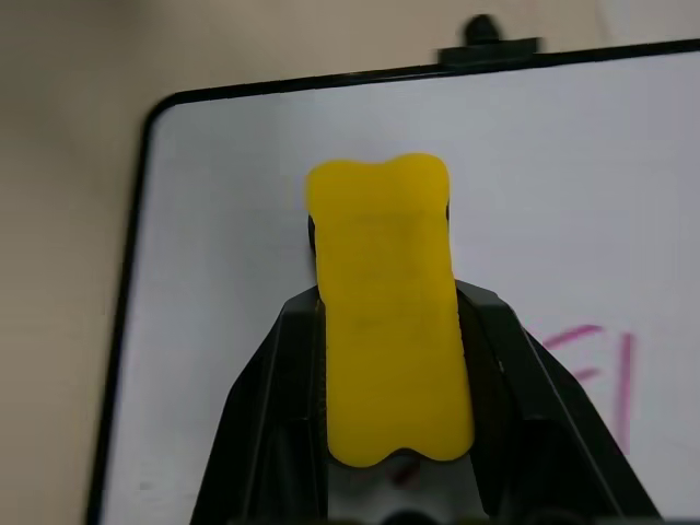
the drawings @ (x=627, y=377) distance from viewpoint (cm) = 9.7
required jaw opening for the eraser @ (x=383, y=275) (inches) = 1.0
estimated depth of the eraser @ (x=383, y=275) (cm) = 9.0
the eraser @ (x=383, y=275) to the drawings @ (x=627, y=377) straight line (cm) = 6.2
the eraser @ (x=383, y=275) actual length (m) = 0.060
